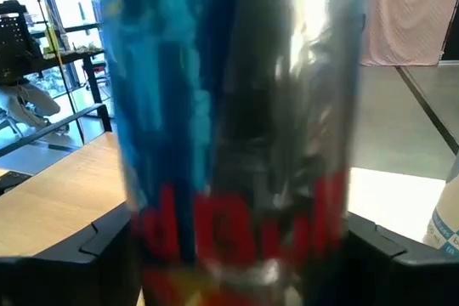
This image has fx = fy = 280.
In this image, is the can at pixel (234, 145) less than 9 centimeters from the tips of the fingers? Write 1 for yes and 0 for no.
1
